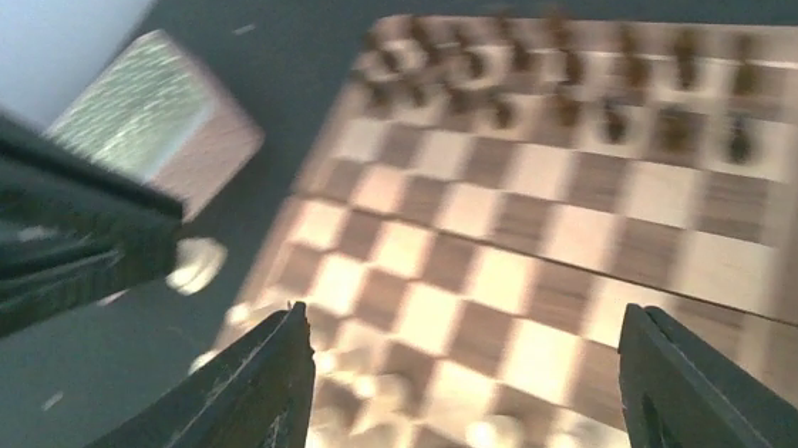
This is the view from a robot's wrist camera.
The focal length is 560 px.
**The board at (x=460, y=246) — how far ahead of the fingertips along the approach axis? A rough figure will do.**
The along-axis distance from the fingertips to the board works out to 16 cm.

**Is the board within 5 cm of the gripper's line of approach?**
no

